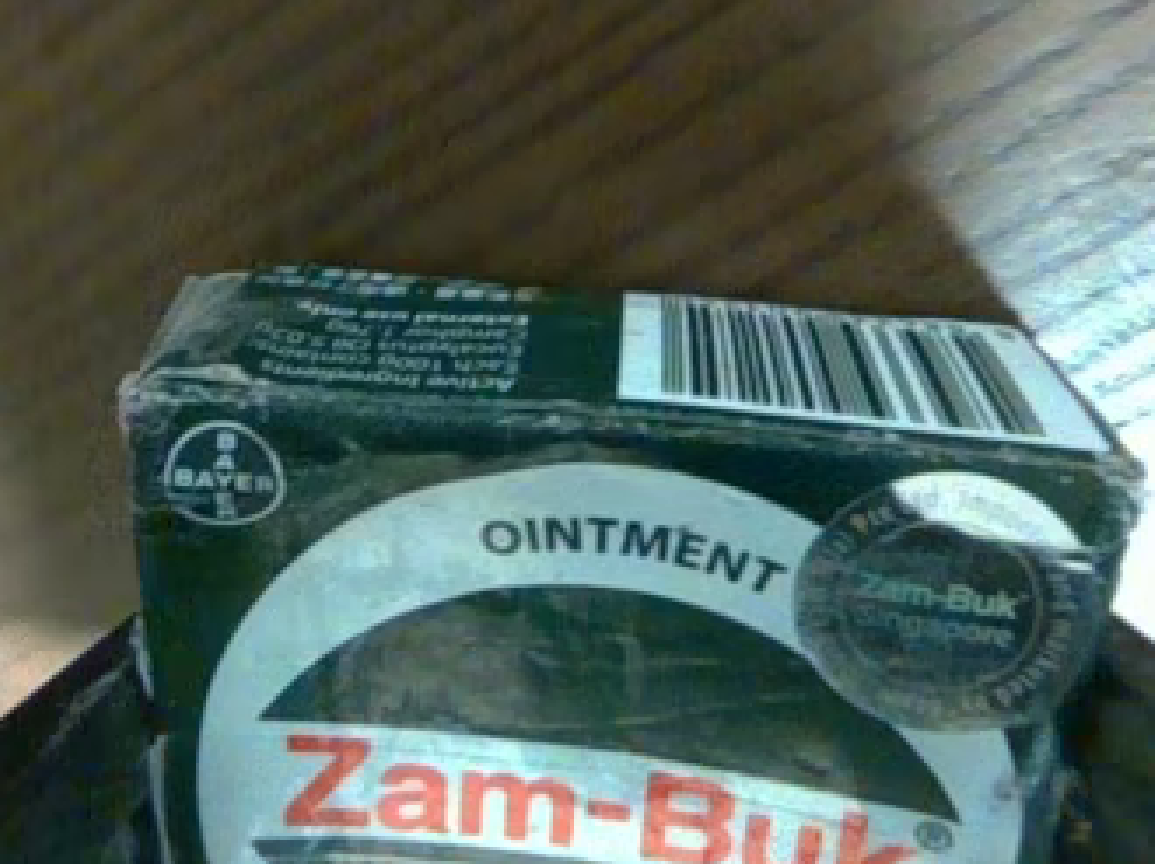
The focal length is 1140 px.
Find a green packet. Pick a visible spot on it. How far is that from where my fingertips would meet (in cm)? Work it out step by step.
Where the fingertips would meet: pixel (575, 684), depth ≈ 9.5 cm
Green packet: pixel (631, 568), depth ≈ 6.9 cm
Ahead = object depth − fingertip depth = 6.9 − 9.5 = -2.6 cm
Right of the fingertips ≈ 0.3 cm
Down from the fingertips ≈ -1.6 cm
Distance = √(ahead² + right² + down²) = √((-2.6)² + 0.3² + (-1.6)²) = 3.1 cm
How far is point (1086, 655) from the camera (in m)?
0.07
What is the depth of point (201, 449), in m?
0.07
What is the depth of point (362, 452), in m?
0.07
